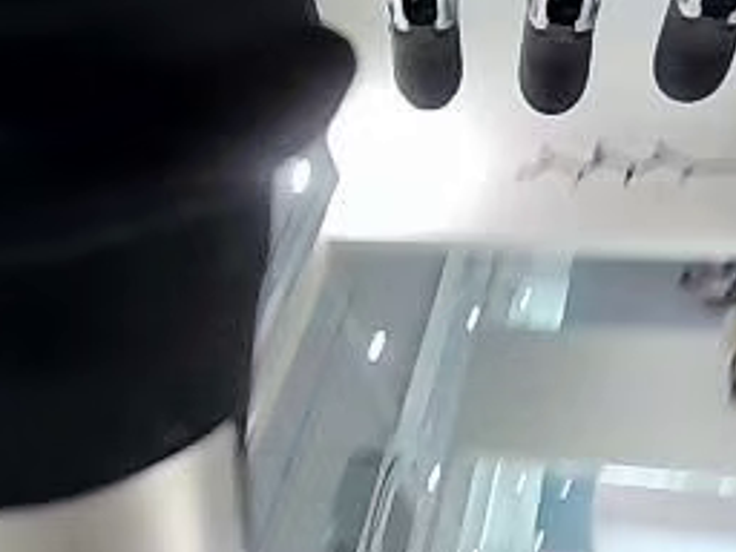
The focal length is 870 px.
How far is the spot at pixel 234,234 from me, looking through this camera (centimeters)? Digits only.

7.1

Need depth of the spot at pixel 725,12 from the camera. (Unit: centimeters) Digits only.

14.0

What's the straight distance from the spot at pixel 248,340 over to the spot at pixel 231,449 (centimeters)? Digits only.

1.3

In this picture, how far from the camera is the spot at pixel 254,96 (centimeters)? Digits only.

6.2

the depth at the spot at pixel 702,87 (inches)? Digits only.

6.3

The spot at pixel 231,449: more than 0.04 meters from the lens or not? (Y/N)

Y.

